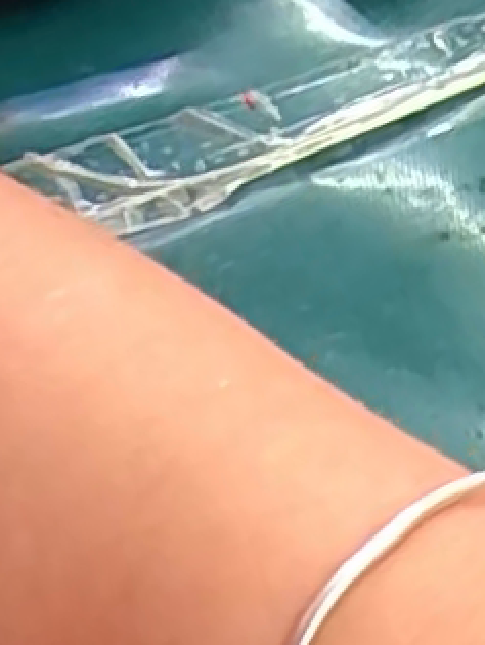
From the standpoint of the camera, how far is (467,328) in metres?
0.273

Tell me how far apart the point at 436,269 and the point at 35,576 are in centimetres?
14.4

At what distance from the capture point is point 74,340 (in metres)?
0.197

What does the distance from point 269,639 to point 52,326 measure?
6.7 centimetres

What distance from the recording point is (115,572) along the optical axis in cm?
17.5

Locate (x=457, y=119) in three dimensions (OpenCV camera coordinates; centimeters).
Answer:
(6.2, -5.9, 32.4)

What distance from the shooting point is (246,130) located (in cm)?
33.9

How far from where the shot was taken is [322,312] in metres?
0.285

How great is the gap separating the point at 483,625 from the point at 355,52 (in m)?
0.234

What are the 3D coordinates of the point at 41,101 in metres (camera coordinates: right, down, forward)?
(-0.066, -0.073, 0.379)

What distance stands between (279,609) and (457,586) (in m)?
0.025

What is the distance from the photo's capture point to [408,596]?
6.33 inches

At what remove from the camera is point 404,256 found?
29.1 centimetres

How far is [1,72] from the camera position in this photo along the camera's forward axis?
386mm

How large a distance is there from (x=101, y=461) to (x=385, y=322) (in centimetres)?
11.4

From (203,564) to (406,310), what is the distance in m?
0.128

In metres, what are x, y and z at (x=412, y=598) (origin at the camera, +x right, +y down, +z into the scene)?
(0.024, 0.038, 0.161)

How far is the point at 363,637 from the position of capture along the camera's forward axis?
0.159 metres
